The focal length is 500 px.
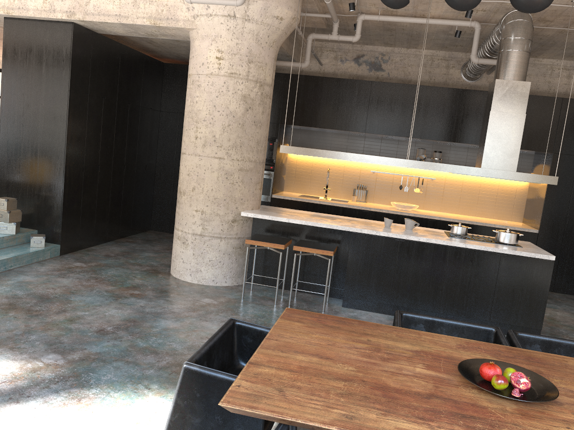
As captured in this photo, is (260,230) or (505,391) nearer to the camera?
(505,391)

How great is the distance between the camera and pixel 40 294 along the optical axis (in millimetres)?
5117

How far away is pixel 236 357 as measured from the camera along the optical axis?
2887 millimetres

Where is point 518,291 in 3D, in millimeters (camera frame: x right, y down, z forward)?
(2517, 837, 5456)

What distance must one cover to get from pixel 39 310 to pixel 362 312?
3.36m

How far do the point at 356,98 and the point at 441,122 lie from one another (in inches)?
55.9

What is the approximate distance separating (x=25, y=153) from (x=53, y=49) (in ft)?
4.60

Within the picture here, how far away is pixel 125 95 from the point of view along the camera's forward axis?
7.74 meters

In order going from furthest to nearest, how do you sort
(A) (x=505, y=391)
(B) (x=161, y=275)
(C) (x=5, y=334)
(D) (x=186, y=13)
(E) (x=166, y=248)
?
(E) (x=166, y=248)
(B) (x=161, y=275)
(D) (x=186, y=13)
(C) (x=5, y=334)
(A) (x=505, y=391)

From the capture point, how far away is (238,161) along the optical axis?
5997 millimetres

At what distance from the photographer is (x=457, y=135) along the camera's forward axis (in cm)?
802

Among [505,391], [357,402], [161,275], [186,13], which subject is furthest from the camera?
[161,275]

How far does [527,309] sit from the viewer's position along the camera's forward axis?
5.46 meters

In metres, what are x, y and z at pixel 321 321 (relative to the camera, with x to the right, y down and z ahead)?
(0.20, 0.63, 2.97)

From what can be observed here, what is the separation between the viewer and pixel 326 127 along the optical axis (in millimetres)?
8411

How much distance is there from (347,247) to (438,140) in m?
3.05

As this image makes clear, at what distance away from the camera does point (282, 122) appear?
28.1 ft

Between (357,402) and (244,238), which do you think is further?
(244,238)

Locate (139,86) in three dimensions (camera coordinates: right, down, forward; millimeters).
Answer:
(-2386, -2083, 8139)

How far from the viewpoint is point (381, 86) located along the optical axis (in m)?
8.17

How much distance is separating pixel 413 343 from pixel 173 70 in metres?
7.38

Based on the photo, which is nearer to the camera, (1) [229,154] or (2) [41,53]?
(1) [229,154]

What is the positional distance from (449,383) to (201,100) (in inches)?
179
